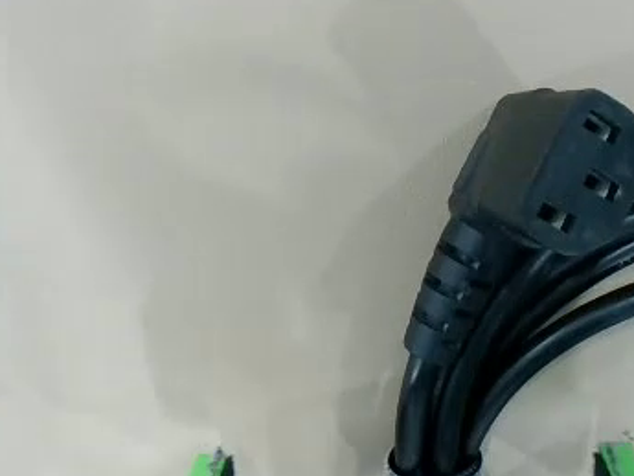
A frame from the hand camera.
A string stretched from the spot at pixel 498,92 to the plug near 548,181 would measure 4.2 cm.
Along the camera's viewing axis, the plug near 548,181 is 8.3 cm out.
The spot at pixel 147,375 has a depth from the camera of 15.1 cm.
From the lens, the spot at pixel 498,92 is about 12.0 cm away.
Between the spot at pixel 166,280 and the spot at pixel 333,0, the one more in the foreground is the spot at pixel 333,0.
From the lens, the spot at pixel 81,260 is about 14.4 cm away.
